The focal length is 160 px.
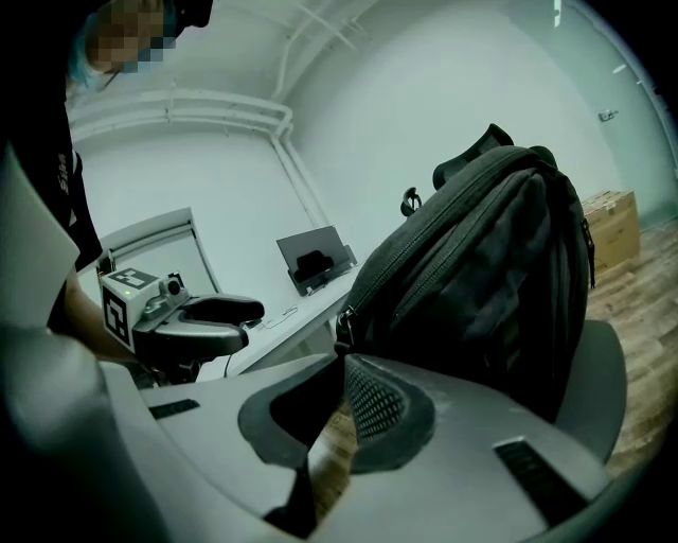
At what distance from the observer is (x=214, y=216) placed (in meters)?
1.07

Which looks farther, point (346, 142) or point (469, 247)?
point (346, 142)

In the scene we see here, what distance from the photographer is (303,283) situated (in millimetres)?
1257

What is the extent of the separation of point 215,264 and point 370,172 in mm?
1674

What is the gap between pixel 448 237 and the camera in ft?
0.29

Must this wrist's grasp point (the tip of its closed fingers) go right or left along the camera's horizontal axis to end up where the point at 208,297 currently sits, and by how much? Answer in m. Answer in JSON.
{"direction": "left", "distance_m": 0.177}

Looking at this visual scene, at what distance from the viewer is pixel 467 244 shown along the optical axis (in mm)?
83

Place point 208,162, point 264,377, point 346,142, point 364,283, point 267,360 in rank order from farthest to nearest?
point 346,142 > point 208,162 > point 267,360 > point 364,283 > point 264,377

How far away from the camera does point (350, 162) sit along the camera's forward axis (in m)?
1.59

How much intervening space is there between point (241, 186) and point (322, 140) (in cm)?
115.1

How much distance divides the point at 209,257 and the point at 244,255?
26.9 centimetres

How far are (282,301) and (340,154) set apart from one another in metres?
1.72

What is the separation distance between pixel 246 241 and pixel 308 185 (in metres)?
1.14

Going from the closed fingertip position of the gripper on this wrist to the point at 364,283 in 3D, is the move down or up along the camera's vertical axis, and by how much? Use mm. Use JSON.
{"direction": "up", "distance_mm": 46}

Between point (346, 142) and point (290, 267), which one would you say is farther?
point (346, 142)

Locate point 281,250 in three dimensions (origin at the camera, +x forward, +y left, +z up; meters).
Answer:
(1.132, 0.436, 0.165)

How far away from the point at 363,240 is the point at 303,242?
0.81m

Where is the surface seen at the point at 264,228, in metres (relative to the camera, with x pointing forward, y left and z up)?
(1.355, 0.697, 0.409)

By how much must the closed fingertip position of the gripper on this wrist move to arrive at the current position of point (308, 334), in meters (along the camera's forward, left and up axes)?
(0.510, 0.121, -0.195)

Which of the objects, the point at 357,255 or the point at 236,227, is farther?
the point at 357,255

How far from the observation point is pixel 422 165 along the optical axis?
49.12 inches

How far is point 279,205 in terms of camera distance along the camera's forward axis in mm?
1539

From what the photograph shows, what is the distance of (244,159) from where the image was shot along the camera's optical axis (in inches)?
54.00

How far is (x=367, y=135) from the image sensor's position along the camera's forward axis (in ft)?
4.55

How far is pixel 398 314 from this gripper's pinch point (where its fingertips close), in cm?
5.4

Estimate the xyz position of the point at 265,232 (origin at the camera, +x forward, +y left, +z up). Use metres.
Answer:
(1.350, 0.681, 0.367)

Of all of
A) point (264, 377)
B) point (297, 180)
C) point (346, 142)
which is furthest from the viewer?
point (297, 180)
